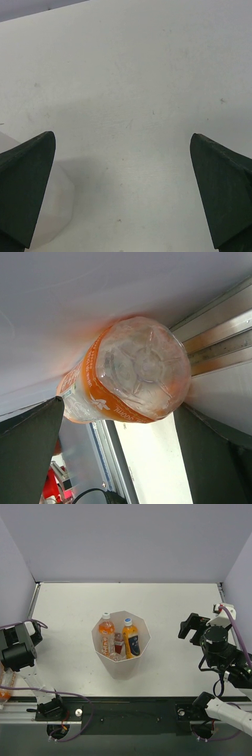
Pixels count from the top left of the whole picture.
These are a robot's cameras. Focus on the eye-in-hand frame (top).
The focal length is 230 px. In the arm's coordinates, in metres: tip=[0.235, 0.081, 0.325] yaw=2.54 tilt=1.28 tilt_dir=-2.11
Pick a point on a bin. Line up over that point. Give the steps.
Bin: at (53, 208)
Going straight down, the gripper lands at: (163, 185)
Gap right in the picture ≈ -0.169 m
Gap up in the picture ≈ -0.041 m
Picture right, in the arm's axes = (cos(yaw), sin(yaw)) = (cos(2.54), sin(2.54)) = (-0.824, 0.566)
Picture up, in the arm's axes = (-sin(yaw), cos(yaw)) = (-0.566, -0.824)
Move = gap right × picture right + gap up × picture up = -0.169 × (-0.824, 0.566) + (-0.041) × (-0.566, -0.824) = (0.162, -0.062) m
Target = tip + move = (0.235, 0.081) + (0.162, -0.062) = (0.397, 0.019) m
Distance to move = √(0.162² + (-0.062)²) = 0.173 m
Lined up to begin with (within 0.02 m)? 0.173 ≥ 0.02, so no
